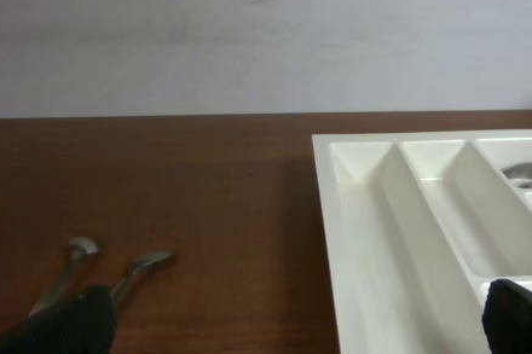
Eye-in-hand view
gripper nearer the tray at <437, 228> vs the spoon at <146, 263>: The tray
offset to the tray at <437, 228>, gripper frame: 4 inches to the right, 4 inches down, 7 inches forward
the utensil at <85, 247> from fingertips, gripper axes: 8 inches to the left, 6 inches down, 8 inches forward
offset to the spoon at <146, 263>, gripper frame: 5 inches to the left, 6 inches down, 8 inches forward
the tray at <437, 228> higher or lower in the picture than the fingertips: Higher
